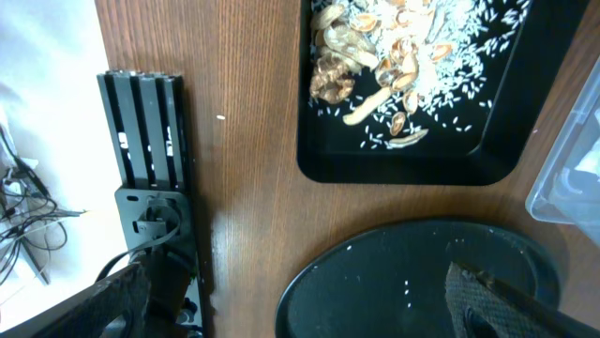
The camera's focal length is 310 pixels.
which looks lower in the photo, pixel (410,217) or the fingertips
the fingertips
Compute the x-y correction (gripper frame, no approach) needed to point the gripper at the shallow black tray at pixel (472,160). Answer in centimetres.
16.5 centimeters right, then 4.7 centimeters down
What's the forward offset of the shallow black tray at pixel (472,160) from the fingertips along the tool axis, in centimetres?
19.5 centimeters
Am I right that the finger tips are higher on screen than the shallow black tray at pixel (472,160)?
no
